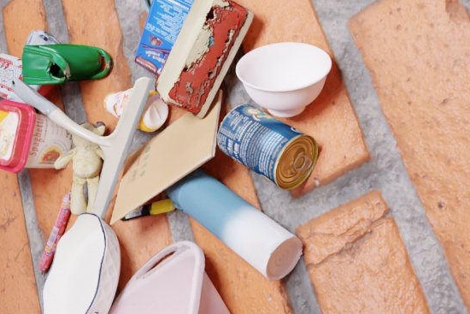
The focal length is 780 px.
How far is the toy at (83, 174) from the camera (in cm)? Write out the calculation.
Edges: (84, 122), (77, 215)
Physical size ≈ 15.1 cm
Size in pixels = √((84 − 77)² + (215 − 122)²) = 93 px
Depth = focal length × physical size / size in pixels = 780 × 15.1 / 93 = 126.6 cm
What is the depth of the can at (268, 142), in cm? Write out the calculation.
Edges: (221, 122), (312, 170)
Physical size ≈ 13.2 cm
Size in pixels = √((312 − 221)² + (170 − 122)²) = 103 px
Depth = focal length × physical size / size in pixels = 780 × 13.2 / 103 = 100.0 cm
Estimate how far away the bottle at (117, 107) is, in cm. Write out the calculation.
Edges: (109, 94), (165, 123)
Physical size ≈ 9.7 cm
Size in pixels = √((165 − 109)² + (123 − 94)²) = 63 px
Depth = focal length × physical size / size in pixels = 780 × 9.7 / 63 = 120.1 cm
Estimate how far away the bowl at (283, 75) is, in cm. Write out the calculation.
Edges: (235, 68), (331, 68)
Physical size ≈ 12.2 cm
Size in pixels = 331 − 235 = 96 px
Depth = focal length × physical size / size in pixels = 780 × 12.2 / 96 = 99.1 cm
